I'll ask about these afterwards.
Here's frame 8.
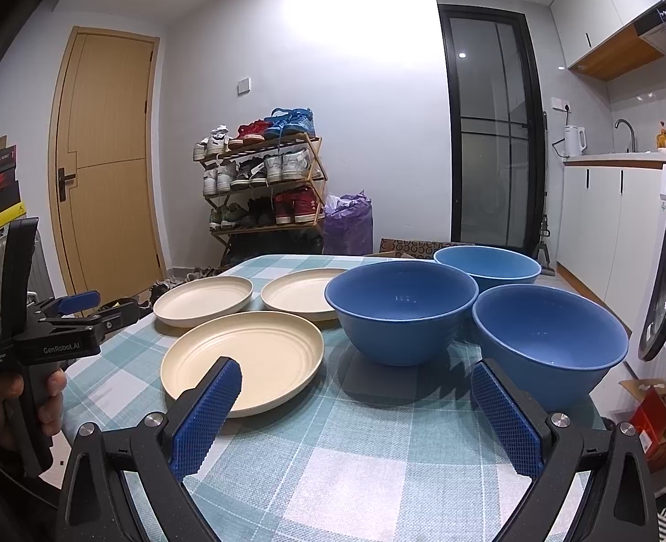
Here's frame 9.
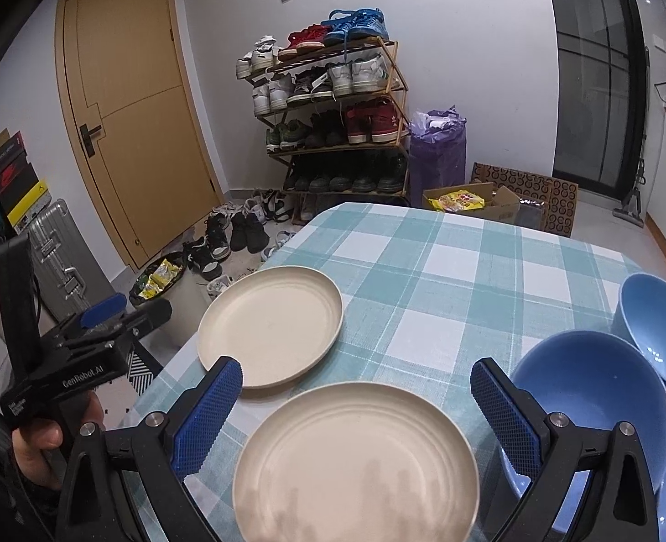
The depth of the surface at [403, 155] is 112.2 cm.
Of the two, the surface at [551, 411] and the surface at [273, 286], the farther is the surface at [273, 286].
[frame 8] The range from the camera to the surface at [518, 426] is 6.2 cm.
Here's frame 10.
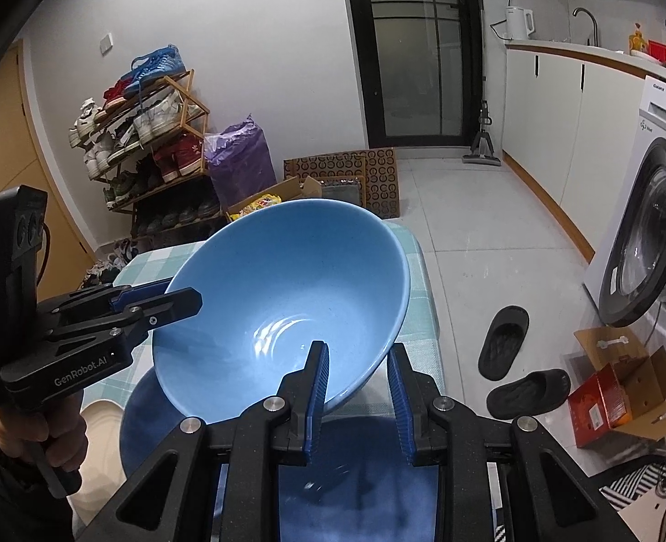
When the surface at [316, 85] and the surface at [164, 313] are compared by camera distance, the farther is the surface at [316, 85].
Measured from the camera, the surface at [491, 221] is 115.7 cm away.
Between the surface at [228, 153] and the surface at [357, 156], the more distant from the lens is the surface at [357, 156].
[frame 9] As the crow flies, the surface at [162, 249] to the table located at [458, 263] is 195.2 cm.
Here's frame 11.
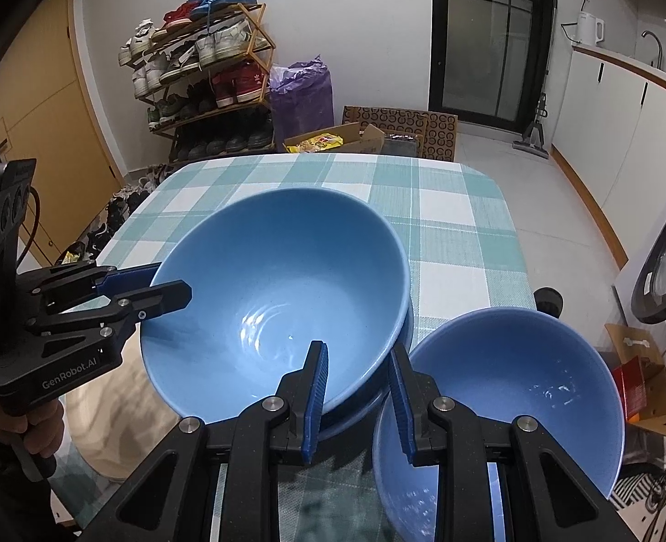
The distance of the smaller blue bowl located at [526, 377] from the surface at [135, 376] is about 37.2 cm.
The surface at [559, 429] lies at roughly 13.1 cm from the camera.
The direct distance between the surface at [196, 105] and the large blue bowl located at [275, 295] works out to 119.1 cm.
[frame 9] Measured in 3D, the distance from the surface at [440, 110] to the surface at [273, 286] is 105.7 cm.
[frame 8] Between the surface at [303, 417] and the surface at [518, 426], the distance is 20.8 cm.
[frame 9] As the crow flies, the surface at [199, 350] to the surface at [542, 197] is 126.2 cm.
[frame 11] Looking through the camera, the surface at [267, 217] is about 21.6 cm away.
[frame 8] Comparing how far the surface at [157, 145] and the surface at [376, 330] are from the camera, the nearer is the surface at [376, 330].
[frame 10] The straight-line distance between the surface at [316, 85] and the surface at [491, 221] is 98.8 cm.
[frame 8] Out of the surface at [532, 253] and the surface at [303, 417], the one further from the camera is the surface at [532, 253].
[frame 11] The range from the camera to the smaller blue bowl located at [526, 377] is 16.5 cm.
